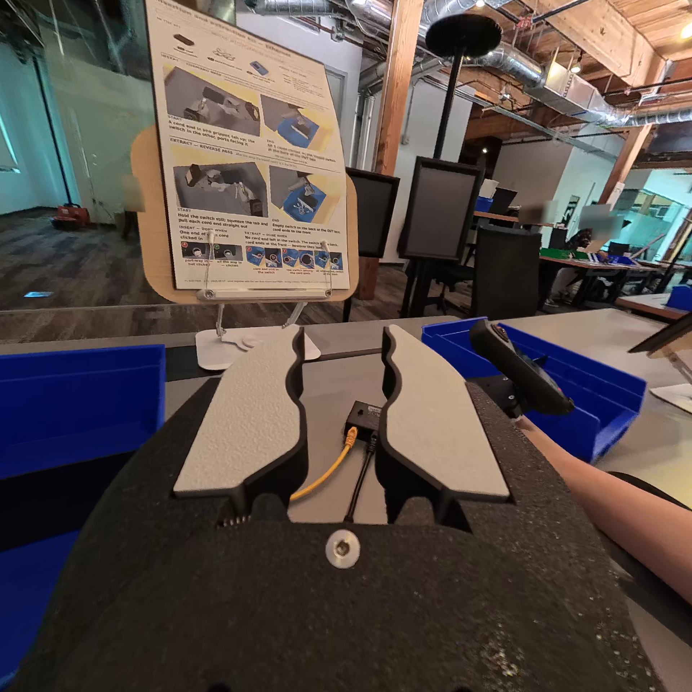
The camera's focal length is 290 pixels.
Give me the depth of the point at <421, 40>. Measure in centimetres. Roughly 288.3 centimetres.
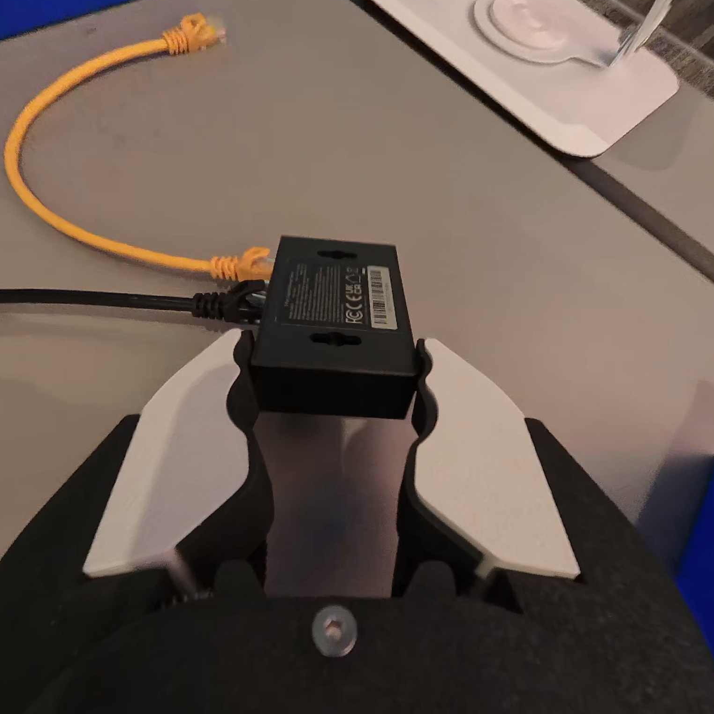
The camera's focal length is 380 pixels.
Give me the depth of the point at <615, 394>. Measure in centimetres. Roughly 19.9 centimetres.
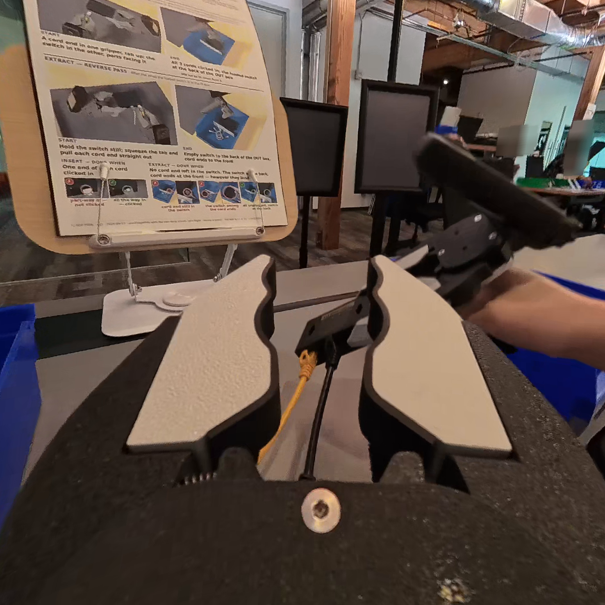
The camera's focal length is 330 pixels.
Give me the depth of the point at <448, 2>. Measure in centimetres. Roughly 440.9 centimetres.
